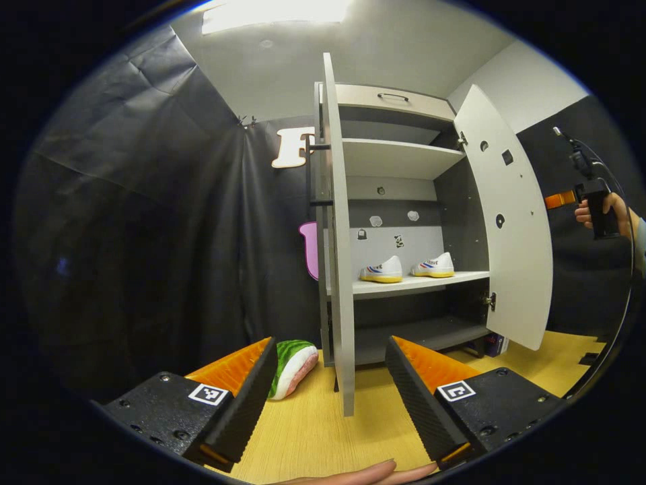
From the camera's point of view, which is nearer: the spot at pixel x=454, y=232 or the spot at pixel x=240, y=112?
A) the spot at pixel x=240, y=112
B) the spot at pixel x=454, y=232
B) the spot at pixel x=454, y=232

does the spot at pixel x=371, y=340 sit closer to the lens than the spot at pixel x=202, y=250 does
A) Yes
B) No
A) Yes

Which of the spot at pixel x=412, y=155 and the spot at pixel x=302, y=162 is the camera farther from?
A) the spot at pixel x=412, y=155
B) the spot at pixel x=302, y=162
B) the spot at pixel x=302, y=162

